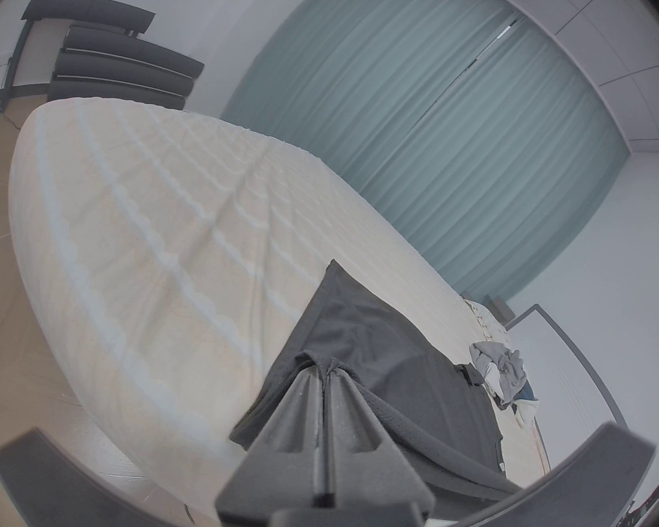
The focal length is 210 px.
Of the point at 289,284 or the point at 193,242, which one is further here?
the point at 289,284

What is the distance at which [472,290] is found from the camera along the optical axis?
1.645m

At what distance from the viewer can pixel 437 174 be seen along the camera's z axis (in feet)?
4.729

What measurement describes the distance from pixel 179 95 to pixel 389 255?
6.954ft

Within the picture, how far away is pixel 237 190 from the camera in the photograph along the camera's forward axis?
31.2cm

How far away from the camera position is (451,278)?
1665 millimetres

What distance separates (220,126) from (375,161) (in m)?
1.324

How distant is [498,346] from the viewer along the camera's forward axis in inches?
22.99

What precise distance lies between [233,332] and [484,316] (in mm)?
1467

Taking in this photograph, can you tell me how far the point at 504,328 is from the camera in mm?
1285

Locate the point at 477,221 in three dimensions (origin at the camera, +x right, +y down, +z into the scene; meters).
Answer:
(1.202, -0.338, 1.459)

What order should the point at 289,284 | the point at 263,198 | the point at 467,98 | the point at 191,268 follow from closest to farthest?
the point at 191,268
the point at 289,284
the point at 263,198
the point at 467,98

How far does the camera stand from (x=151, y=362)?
0.103 meters

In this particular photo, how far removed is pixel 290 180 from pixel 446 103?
1575mm

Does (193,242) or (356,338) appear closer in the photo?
(193,242)

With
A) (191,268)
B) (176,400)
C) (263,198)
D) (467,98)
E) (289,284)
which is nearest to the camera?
(176,400)

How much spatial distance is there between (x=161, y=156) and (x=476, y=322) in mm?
1545

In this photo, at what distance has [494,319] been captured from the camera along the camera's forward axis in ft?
3.861

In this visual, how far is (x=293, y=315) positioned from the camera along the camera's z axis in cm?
22.5

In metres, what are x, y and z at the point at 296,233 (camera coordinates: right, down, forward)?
(-0.059, -0.054, 0.361)

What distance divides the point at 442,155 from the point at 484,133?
405 mm

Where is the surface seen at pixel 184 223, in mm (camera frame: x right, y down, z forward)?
(-161, -45, 197)

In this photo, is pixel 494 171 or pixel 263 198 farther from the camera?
pixel 494 171
